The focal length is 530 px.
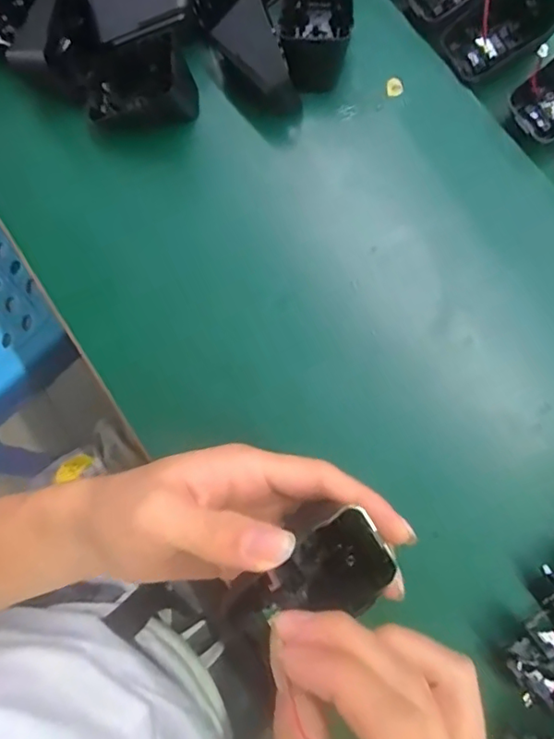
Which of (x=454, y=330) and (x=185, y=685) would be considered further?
(x=185, y=685)

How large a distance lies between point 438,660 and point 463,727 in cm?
2.1

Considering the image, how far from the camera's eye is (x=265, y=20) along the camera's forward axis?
0.300 metres

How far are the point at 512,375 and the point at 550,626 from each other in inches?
5.21

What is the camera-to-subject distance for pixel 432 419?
0.314m

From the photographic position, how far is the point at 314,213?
1.101 ft

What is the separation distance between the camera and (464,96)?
1.091ft

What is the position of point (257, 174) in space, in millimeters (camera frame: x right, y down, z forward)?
(-12, -130, 343)

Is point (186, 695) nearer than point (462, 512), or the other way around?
point (462, 512)

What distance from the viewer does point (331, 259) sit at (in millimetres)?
334

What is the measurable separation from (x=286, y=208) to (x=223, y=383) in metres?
0.121

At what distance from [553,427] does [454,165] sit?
0.171m

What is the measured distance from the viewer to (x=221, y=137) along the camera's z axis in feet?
1.134

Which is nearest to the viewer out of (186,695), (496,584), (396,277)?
(496,584)

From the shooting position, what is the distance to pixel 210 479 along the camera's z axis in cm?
24.7

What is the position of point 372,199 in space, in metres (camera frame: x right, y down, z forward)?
(0.061, -0.109, 0.328)

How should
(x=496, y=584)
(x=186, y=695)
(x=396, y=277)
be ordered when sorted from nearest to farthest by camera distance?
(x=496, y=584) → (x=396, y=277) → (x=186, y=695)

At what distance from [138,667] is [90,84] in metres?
0.380

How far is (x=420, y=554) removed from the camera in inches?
11.86

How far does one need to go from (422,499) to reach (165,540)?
153mm

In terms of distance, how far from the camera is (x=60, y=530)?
0.270 metres

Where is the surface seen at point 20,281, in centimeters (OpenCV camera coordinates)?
(-30.6, -10.9, 64.2)

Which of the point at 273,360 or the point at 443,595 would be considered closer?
the point at 443,595
